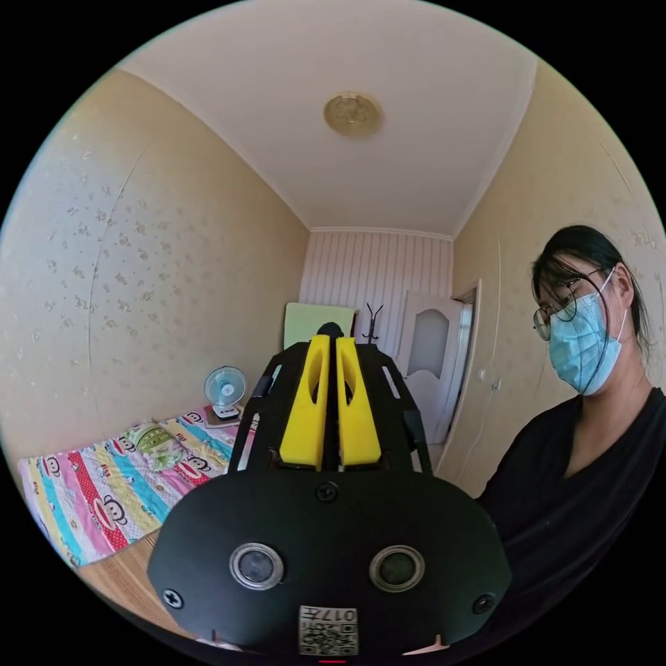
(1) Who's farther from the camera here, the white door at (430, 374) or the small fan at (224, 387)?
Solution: white door
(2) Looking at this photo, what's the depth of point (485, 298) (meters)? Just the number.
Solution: 1.57
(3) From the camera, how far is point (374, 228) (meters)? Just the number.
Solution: 2.86
